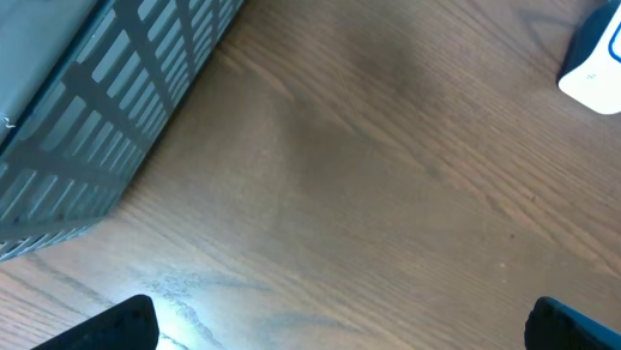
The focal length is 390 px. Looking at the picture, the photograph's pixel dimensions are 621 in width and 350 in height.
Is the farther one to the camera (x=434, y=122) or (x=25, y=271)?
(x=434, y=122)

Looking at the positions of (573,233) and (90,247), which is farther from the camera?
(573,233)

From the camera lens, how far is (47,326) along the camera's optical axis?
359mm

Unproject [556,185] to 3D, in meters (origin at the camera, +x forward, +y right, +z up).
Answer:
(0.450, 0.300, -0.012)

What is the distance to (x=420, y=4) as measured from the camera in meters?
0.459

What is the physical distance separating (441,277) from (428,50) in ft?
0.857

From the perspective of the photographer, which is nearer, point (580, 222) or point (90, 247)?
point (90, 247)

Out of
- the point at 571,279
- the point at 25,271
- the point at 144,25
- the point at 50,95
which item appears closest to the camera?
the point at 50,95

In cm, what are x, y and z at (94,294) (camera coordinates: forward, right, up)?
(36.7, -19.6, -10.9)

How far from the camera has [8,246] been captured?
0.204 meters

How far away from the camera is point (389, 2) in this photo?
453 millimetres

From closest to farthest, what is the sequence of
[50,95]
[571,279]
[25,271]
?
[50,95] → [25,271] → [571,279]

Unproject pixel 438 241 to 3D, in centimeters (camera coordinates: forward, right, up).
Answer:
(41.9, 14.1, -7.3)

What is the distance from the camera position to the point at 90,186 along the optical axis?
260 mm

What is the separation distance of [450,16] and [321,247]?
1.039 ft

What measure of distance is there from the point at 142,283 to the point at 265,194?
14.1 centimetres

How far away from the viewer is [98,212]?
0.322 meters

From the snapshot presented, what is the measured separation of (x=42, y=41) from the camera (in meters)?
0.141

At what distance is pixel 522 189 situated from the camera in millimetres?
442

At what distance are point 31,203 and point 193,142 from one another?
0.211m

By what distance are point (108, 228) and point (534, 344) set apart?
37.6 centimetres

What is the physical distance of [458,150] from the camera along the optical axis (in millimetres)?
438

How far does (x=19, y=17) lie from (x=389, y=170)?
1.122ft
